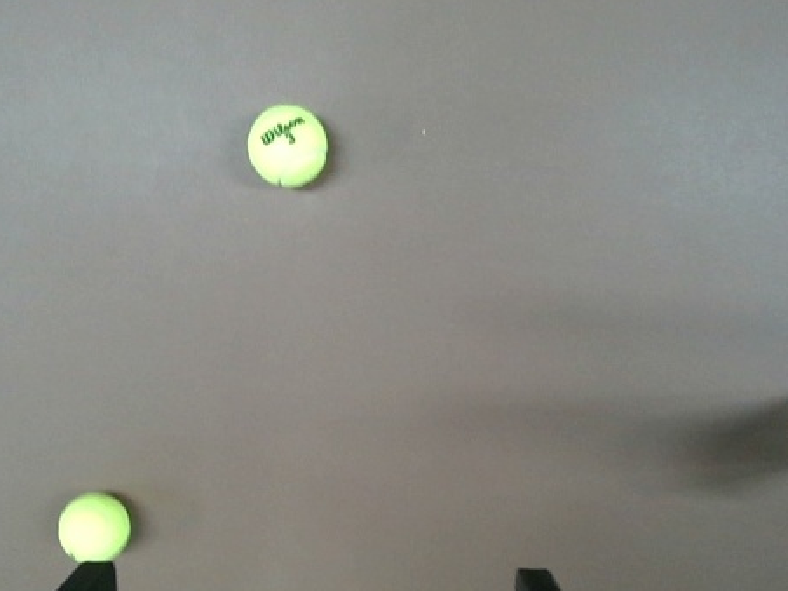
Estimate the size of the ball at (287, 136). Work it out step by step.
Real span ≈ 6.6 cm
Edge pixels: (287, 105), (287, 185)
Span in pixels = 185 - 105 = 80 px
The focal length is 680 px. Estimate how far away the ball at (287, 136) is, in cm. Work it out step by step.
Distance = focal length * real span / span in pixels = 680 * 6.6 / 80 = 56.1 cm
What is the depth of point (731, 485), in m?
0.68
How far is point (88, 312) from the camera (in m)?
0.66
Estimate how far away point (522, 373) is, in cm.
66.5
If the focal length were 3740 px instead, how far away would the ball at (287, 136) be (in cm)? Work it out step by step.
Distance = focal length * real span / span in pixels = 3740 * 6.6 / 80 = 308.6 cm
